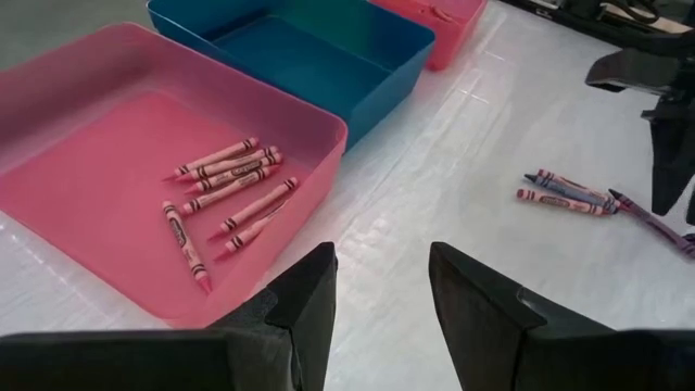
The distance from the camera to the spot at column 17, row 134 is 30.0cm.
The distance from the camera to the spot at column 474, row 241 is 31.3cm.
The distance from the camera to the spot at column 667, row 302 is 30.1cm.
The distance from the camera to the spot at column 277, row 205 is 30.4cm.
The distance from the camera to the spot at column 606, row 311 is 28.8cm.
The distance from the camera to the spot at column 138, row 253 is 26.3cm.
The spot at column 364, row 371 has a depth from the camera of 23.5cm.
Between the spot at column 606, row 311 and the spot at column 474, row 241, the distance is 11.8cm.
